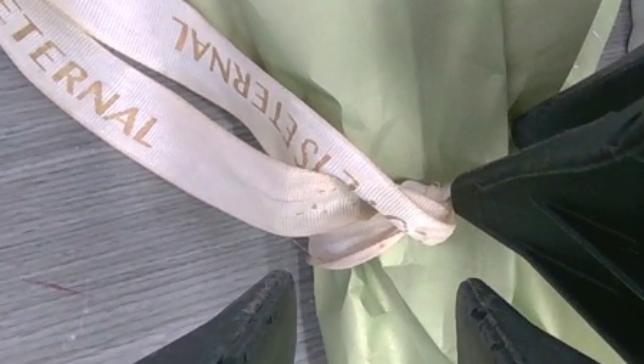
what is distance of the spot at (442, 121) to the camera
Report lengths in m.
approx. 0.185 meters

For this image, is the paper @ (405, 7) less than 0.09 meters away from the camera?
no

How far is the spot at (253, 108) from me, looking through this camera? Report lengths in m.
approx. 0.197 meters

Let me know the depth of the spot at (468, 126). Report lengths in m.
approx. 0.187 meters

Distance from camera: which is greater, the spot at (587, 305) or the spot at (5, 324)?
the spot at (5, 324)

